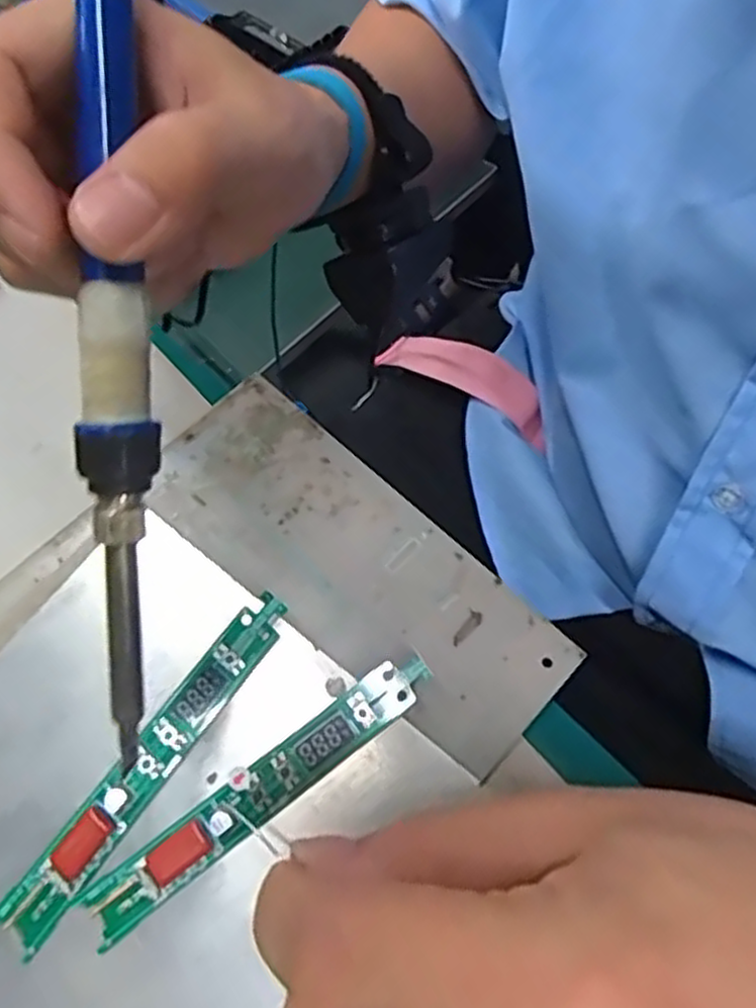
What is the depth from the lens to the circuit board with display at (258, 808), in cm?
20.8
